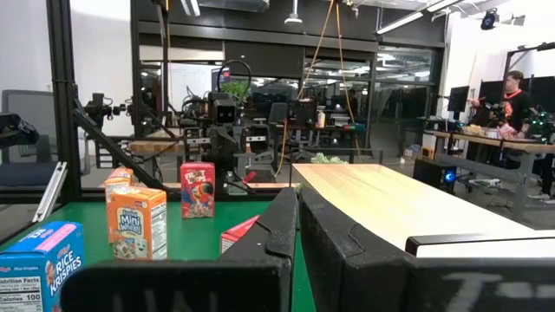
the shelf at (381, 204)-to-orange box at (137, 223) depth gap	0.08 meters
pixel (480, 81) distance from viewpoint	4.16 meters
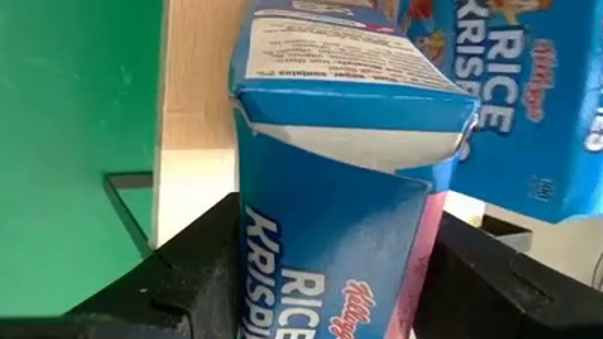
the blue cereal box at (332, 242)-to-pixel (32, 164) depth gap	0.23 meters
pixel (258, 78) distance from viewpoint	0.07 meters
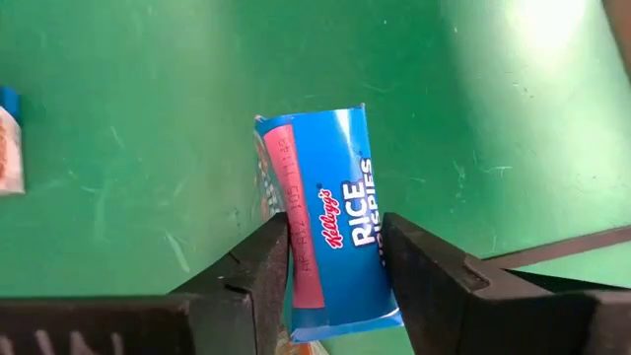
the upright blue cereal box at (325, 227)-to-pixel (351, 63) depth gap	0.16 meters
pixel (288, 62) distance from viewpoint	0.25 meters
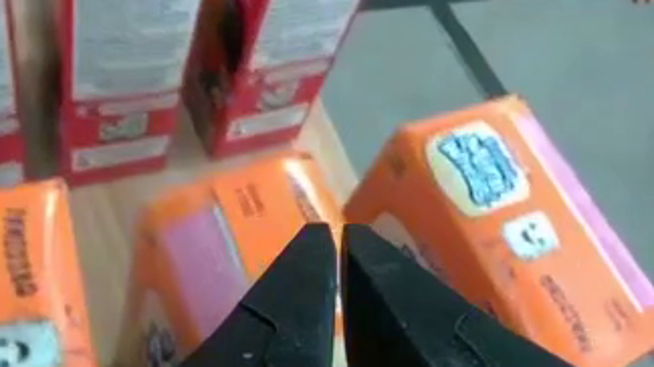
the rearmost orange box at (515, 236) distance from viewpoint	0.15 meters
